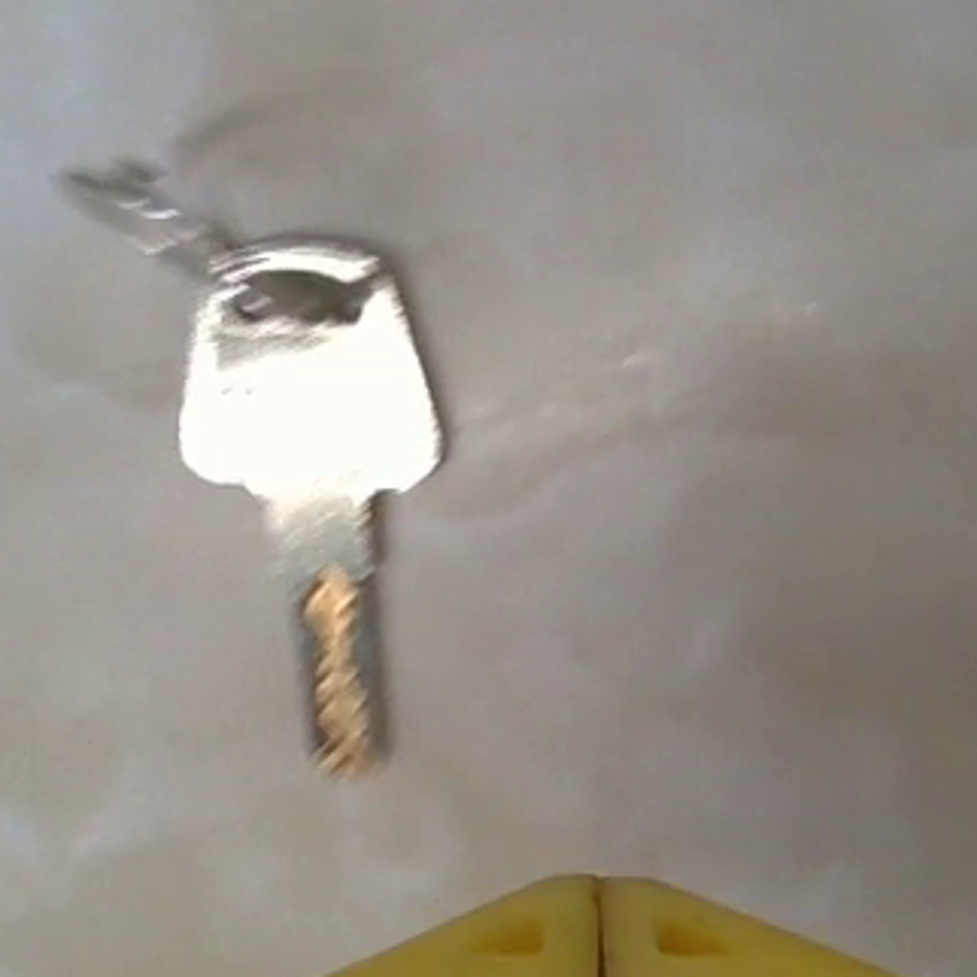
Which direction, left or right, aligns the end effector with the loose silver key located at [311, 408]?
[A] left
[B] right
A
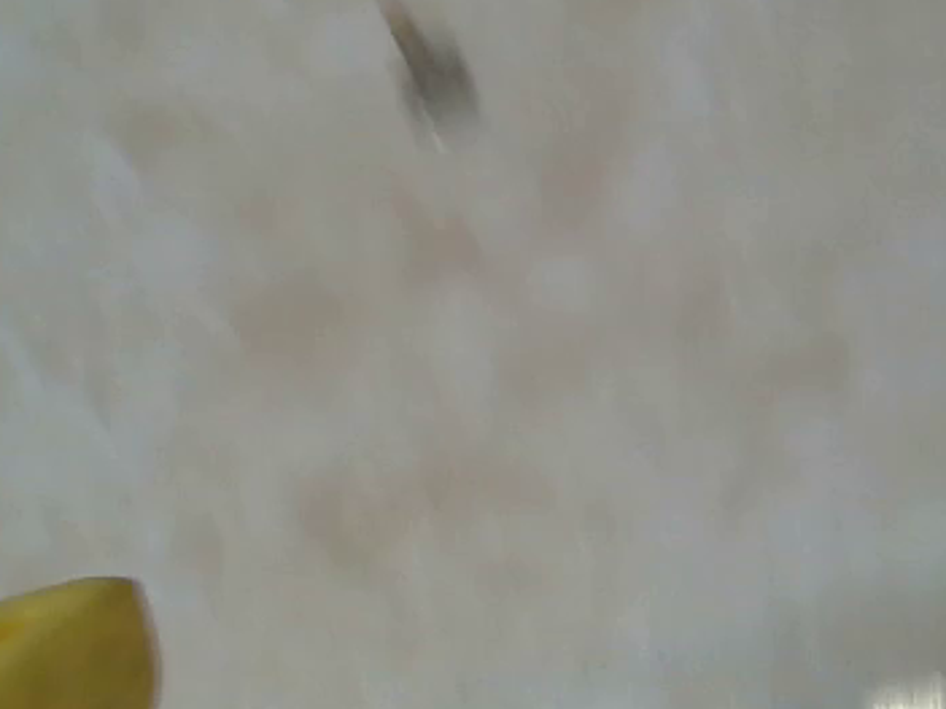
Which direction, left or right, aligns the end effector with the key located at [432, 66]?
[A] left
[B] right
A
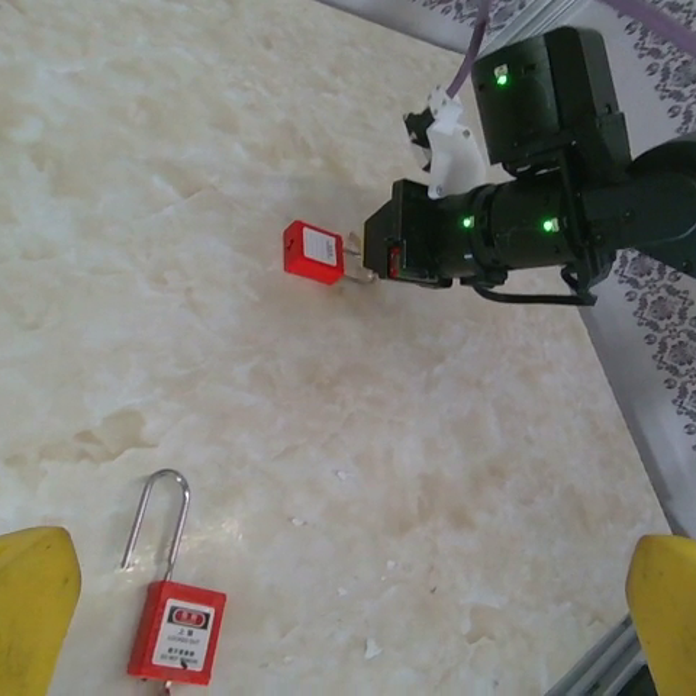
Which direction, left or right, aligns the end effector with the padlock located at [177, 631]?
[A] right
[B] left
B
